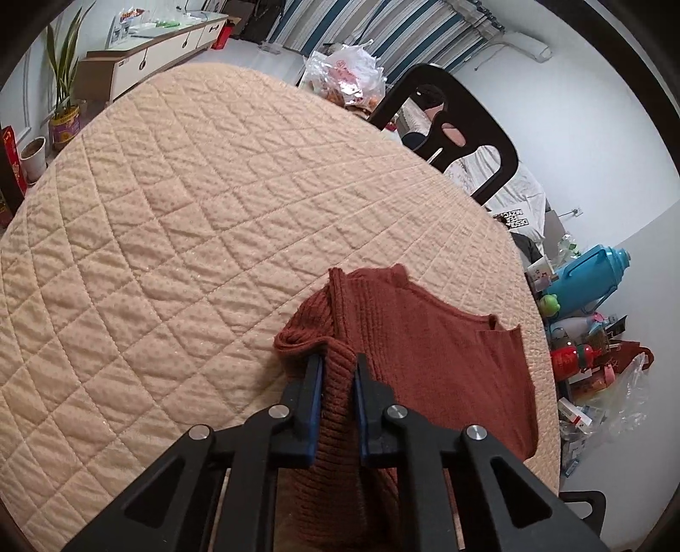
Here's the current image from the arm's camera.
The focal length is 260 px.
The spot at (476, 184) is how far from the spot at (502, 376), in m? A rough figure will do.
2.26 m
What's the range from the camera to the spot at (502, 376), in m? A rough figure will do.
0.25 m
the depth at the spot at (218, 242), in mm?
149 mm
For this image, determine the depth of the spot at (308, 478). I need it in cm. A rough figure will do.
9 cm
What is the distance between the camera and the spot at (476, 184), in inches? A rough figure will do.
76 in
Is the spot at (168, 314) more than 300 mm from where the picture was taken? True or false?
false
